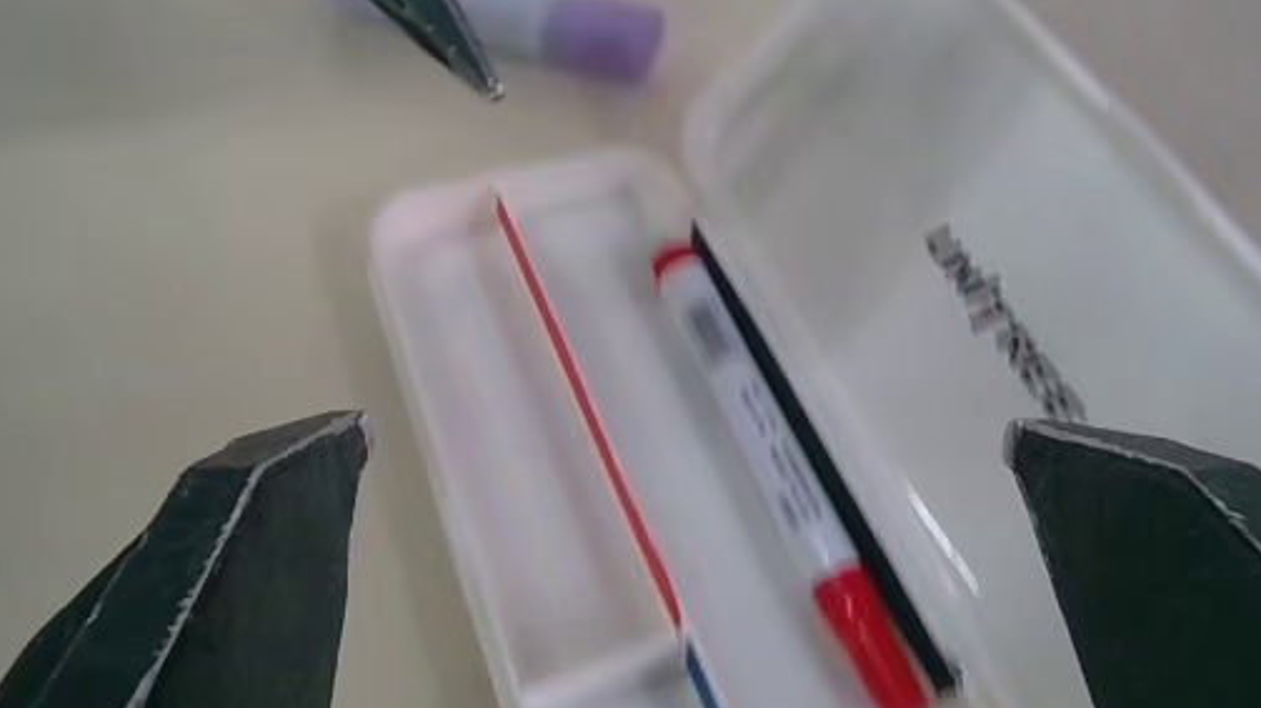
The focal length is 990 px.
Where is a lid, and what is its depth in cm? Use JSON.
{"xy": [909, 156], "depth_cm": 23.7}
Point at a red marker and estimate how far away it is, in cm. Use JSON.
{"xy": [814, 536], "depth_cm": 22.5}
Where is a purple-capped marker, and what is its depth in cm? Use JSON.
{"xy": [604, 36], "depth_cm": 31.8}
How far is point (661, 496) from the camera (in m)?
0.234
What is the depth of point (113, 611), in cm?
6.3
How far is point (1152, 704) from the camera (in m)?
0.080
